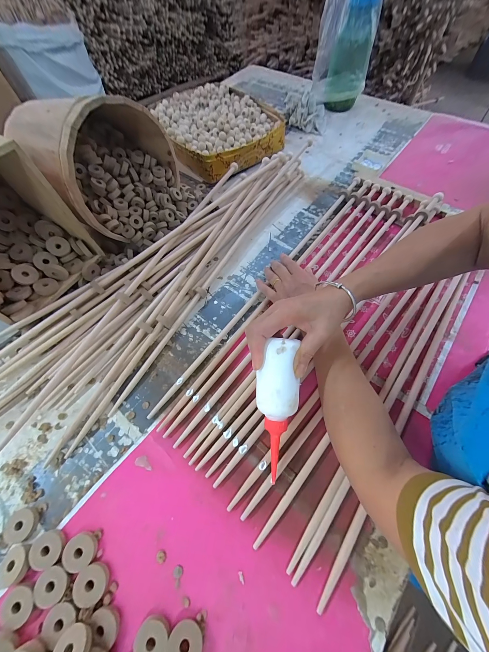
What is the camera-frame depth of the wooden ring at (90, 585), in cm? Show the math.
Opposite edges: (105, 564), (77, 607)
Actual size across the view: about 5.8 cm
Apparent size = sqrt((105 - 77)^2 + (607 - 564)^2) = 51 px
Focal length: about 230 px
Depth = focal length * actual size / apparent size = 230 * 5.8 / 51 = 26.2 cm
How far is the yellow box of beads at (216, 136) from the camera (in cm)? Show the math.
Opposite edges: (179, 162), (277, 111)
Actual size across the view: about 32.4 cm
Apparent size = sqrt((277 - 179)^2 + (162 - 111)^2) = 110 px
Depth = focal length * actual size / apparent size = 230 * 32.4 / 110 = 67.7 cm
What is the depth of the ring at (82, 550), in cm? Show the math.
Opposite edges: (79, 533), (79, 572)
Actual size across the view: about 4.7 cm
Apparent size = 572 - 533 = 39 px
Depth = focal length * actual size / apparent size = 230 * 4.7 / 39 = 27.7 cm
